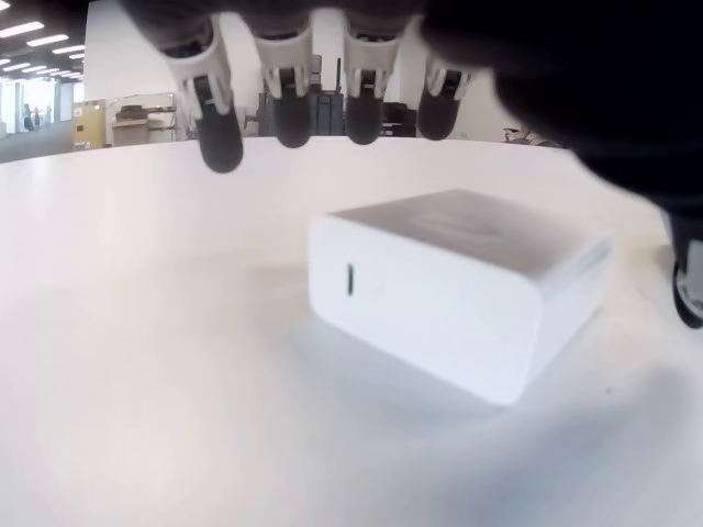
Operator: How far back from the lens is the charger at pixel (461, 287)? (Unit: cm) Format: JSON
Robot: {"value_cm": 8.1}
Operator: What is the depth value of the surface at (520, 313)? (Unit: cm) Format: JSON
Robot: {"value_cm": 7.4}
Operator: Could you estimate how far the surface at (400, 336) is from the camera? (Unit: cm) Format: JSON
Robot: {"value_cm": 9.6}
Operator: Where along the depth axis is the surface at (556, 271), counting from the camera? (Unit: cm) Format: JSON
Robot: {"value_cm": 7.8}
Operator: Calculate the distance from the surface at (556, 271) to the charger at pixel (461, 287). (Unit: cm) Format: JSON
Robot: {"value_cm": 1.8}
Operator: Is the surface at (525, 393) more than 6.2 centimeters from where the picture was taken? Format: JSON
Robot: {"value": true}
